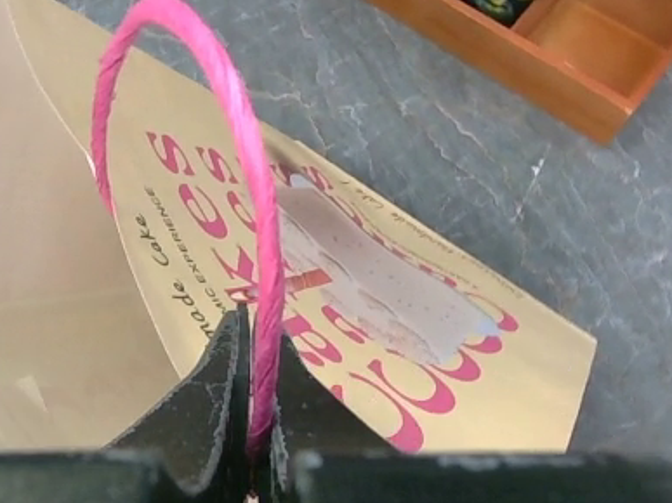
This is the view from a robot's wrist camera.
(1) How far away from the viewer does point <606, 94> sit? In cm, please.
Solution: 42.8 cm
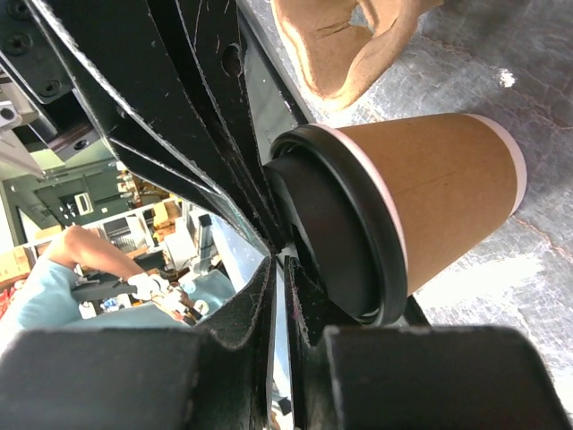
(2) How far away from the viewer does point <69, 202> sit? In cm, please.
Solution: 448.6 cm
